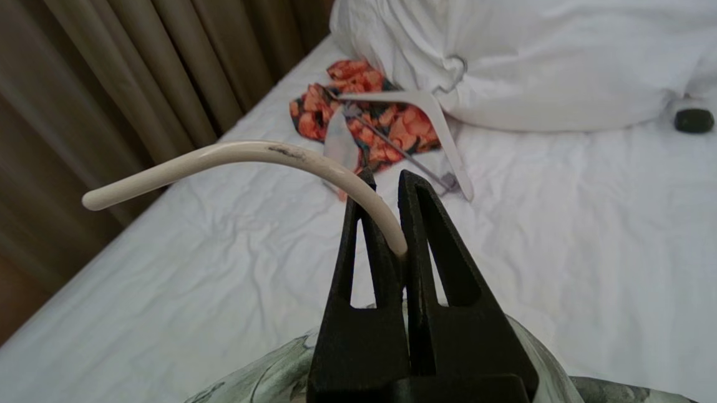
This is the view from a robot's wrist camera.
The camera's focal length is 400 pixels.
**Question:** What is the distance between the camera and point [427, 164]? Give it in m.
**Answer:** 0.838 meters

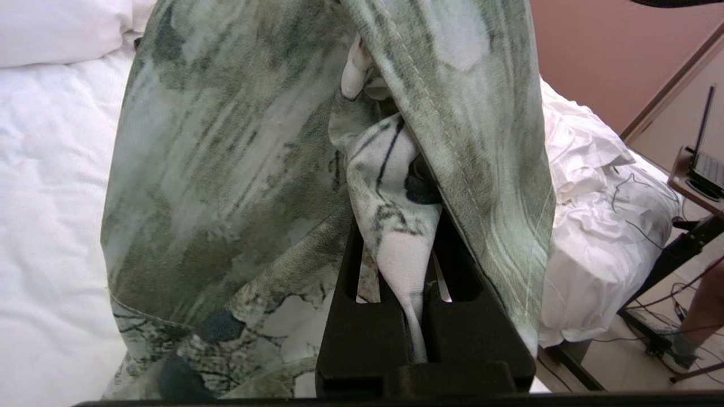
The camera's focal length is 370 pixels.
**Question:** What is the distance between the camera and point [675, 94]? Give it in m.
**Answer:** 1.980 meters

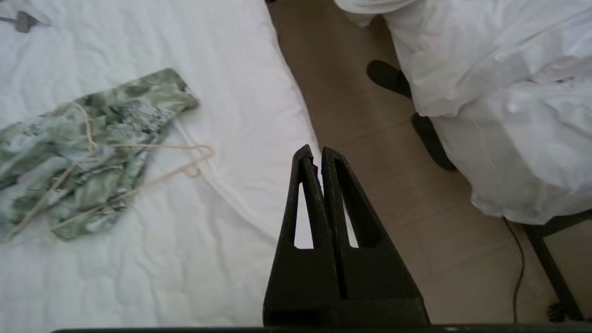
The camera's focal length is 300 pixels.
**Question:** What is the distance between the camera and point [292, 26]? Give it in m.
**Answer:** 1.428 meters

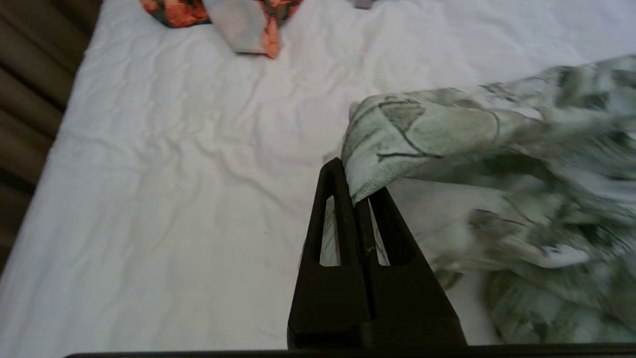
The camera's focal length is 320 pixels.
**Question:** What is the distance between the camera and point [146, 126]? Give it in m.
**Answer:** 0.536 meters

